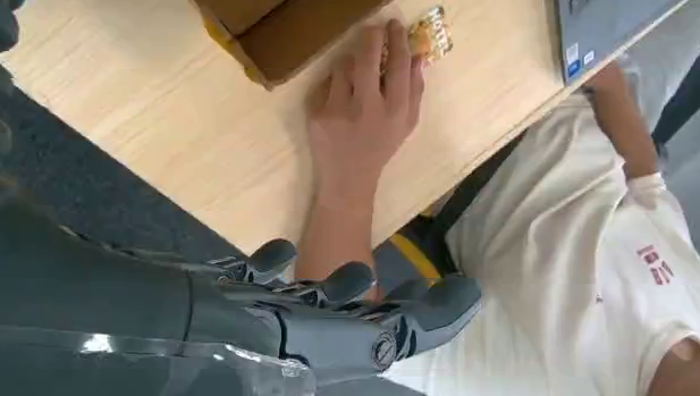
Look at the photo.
Prompt: How far from the camera would you say pixel (315,208) is (mm)? Roughly is fine.
Response: By my estimate, pixel (315,208) is 517 mm from the camera.

Prompt: Tell which is farther away: pixel (688,392) or pixel (339,87).
Response: Between pixel (339,87) and pixel (688,392), the one that lies farther from the camera is pixel (688,392).

Prompt: camera to pixel (317,110) distance pls
Answer in mm. Roughly is fine.
Response: Measured from the camera, pixel (317,110) is 455 mm away.

Prompt: does pixel (381,148) sit further than 900 mm away from the lens
Response: no

